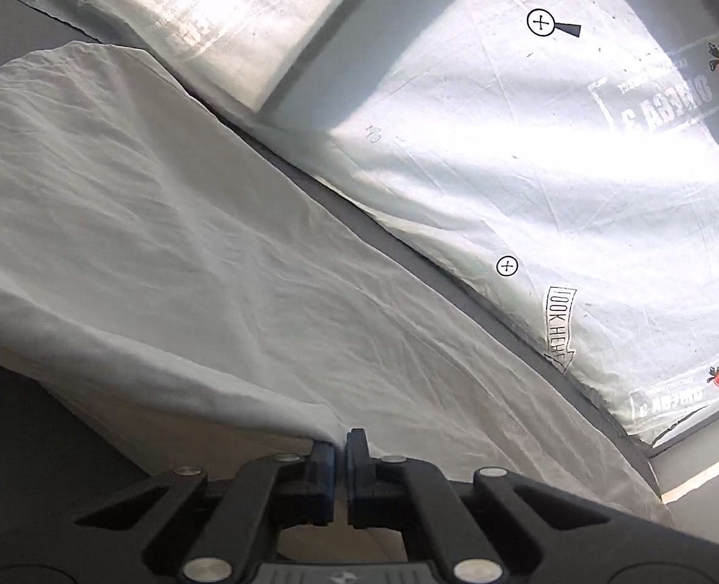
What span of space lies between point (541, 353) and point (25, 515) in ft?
1.942

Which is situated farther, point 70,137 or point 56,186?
point 70,137

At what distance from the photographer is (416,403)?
31.4cm

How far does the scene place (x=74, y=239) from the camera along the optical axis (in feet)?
0.644

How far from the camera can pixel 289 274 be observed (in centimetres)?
30.4

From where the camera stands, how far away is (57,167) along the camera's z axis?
21.0cm

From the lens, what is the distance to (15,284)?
16.5 centimetres

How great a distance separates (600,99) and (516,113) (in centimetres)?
9.0

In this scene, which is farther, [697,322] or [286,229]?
[697,322]

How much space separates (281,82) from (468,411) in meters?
0.352

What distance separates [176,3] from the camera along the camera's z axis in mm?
386

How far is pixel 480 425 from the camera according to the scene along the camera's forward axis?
1.147 ft

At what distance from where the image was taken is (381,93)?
0.416 m

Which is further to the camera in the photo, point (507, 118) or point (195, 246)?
point (507, 118)

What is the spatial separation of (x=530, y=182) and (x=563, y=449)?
27.5 cm

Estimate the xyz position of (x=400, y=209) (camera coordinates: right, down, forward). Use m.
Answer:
(0.044, -0.089, 0.486)

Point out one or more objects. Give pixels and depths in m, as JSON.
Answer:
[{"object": "carrot-printed curtain", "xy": [557, 141], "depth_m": 0.418}, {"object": "white garment", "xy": [146, 226], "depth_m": 0.233}]

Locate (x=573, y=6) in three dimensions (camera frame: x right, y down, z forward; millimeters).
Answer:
(196, -266, 327)
